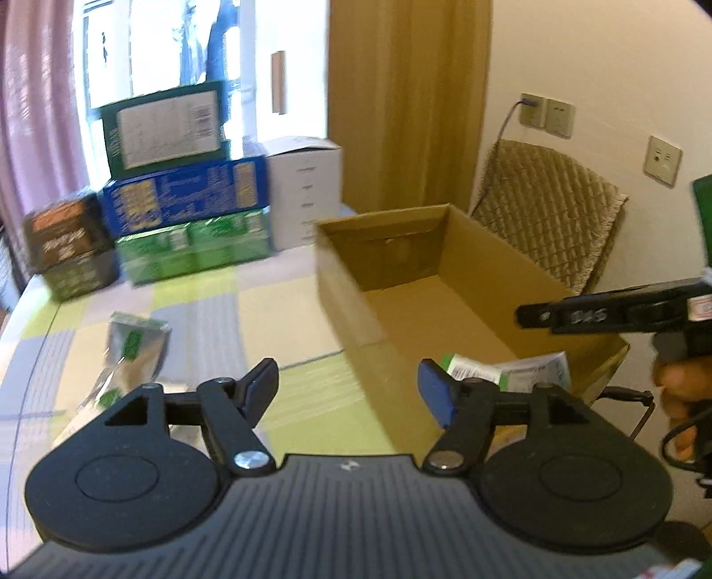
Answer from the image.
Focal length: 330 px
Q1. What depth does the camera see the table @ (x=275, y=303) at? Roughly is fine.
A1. ~474 millimetres

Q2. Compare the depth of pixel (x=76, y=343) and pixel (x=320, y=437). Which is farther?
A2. Pixel (x=76, y=343)

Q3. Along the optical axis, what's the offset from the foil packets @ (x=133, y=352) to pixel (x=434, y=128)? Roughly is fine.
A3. ~463 millimetres

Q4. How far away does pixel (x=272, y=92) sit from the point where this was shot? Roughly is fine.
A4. ~911 millimetres

